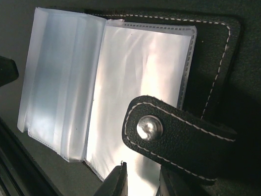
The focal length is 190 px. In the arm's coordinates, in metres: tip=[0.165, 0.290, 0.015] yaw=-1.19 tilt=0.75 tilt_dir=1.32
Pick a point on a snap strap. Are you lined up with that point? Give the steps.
Snap strap: at (175, 137)
Where the gripper would land if it went straight down: (151, 171)
Gap right in the image ≈ 0.025 m
Gap up in the image ≈ 0.024 m
Image right, in the arm's axes = (cos(yaw), sin(yaw)) = (cos(-1.19), sin(-1.19)) = (0.372, -0.928)
Image up, in the arm's axes = (-sin(yaw), cos(yaw)) = (0.928, 0.372)
Move = gap right · image right + gap up · image up = 0.025 · (0.372, -0.928) + 0.024 · (0.928, 0.372) = (0.032, -0.014) m
Goal = tip + move = (0.165, 0.290) + (0.032, -0.014) = (0.197, 0.276) m
Distance to move = √(0.032² + (-0.014)²) = 0.035 m
Lined up (within 0.02 m)? 0.035 ≥ 0.02, so no
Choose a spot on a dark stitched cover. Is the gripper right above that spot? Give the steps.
Dark stitched cover: at (215, 52)
Where the gripper would land if it went straight down: (151, 171)
Gap right in the image ≈ 0.031 m
Gap up in the image ≈ 0.056 m
Image right, in the arm's axes = (cos(yaw), sin(yaw)) = (cos(-1.19), sin(-1.19)) = (0.372, -0.928)
Image up, in the arm's axes = (-sin(yaw), cos(yaw)) = (0.928, 0.372)
Move = gap right · image right + gap up · image up = 0.031 · (0.372, -0.928) + 0.056 · (0.928, 0.372) = (0.064, -0.008) m
Goal = tip + move = (0.165, 0.290) + (0.064, -0.008) = (0.229, 0.282) m
Distance to move = √(0.064² + (-0.008)²) = 0.064 m
Lined up (within 0.02 m)? 0.064 ≥ 0.02, so no
